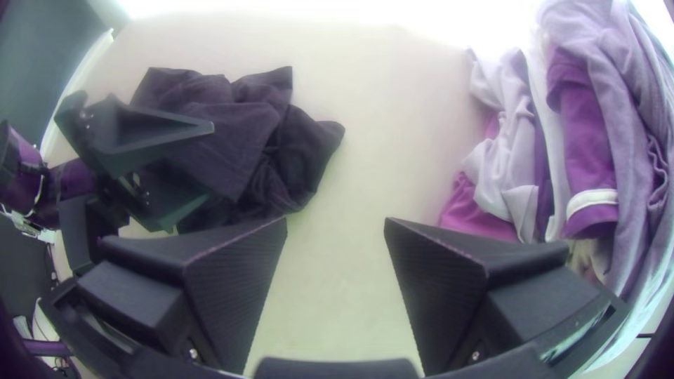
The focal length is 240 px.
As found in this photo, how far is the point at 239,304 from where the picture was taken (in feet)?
0.202

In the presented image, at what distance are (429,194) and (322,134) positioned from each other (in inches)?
4.65

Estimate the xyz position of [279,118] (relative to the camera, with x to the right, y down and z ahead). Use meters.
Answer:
(-0.051, -0.037, 0.204)

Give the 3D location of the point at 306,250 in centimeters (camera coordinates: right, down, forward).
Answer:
(-2.9, 8.4, 21.4)

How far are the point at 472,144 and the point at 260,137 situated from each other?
219 mm

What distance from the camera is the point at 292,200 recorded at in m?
0.202

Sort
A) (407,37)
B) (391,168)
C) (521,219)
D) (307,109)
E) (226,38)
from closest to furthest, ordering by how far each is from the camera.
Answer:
(521,219) < (391,168) < (307,109) < (407,37) < (226,38)

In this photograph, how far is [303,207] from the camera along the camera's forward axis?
0.733ft

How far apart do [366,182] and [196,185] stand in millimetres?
155

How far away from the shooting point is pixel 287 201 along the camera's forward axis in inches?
7.76

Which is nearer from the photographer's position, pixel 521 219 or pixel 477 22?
pixel 521 219

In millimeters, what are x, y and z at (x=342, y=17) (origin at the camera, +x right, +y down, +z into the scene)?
(7, -222, 328)

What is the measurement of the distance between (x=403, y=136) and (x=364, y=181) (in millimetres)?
64

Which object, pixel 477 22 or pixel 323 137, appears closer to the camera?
pixel 323 137

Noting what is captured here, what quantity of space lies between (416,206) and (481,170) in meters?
0.072

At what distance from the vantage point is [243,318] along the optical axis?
2.53 inches

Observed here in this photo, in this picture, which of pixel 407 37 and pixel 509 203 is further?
pixel 407 37

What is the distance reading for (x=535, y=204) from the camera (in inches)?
5.33

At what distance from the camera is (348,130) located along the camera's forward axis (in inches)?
10.03

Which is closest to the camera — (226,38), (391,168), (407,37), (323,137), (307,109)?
(323,137)

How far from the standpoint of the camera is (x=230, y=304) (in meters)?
0.056

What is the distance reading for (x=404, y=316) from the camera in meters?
0.183

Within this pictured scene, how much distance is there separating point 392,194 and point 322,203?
67 mm
